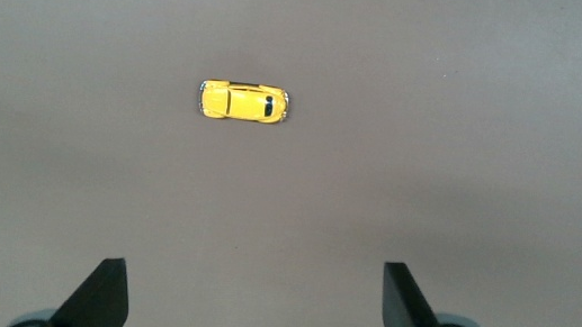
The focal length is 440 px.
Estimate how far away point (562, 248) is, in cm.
58.4
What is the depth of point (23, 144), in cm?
58.5
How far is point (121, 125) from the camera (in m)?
0.578
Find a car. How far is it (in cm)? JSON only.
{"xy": [245, 100], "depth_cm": 53.2}
